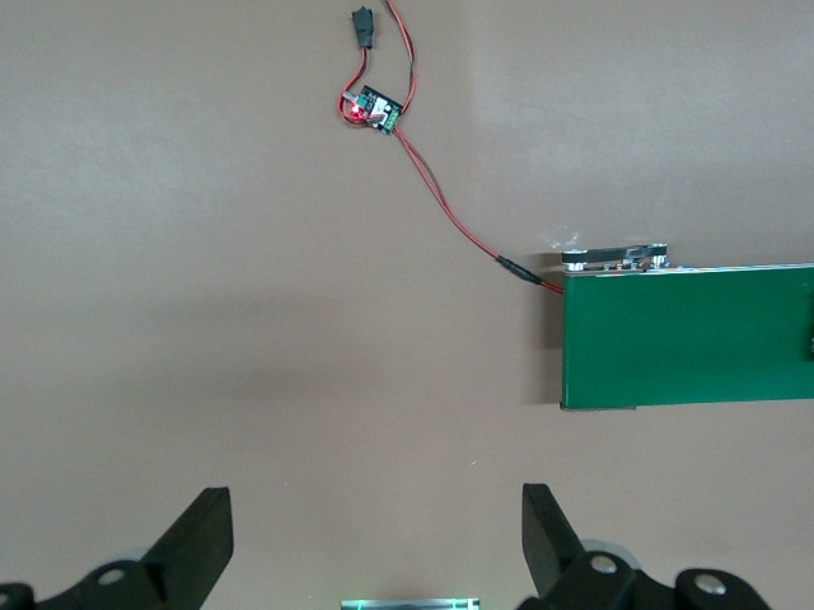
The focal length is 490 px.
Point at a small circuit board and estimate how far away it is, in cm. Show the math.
Pixel: (374, 104)
Edge pixels: (356, 99), (395, 120)
Size in the image = sqrt((395 - 356)^2 + (120 - 99)^2) = 44 px
Physical size ≈ 4.9 cm
Distance from the camera = focal length * physical size / size in the image = 490 * 4.9 / 44 = 54.6 cm
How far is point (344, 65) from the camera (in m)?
0.541
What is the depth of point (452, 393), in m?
0.621
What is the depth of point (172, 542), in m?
0.117
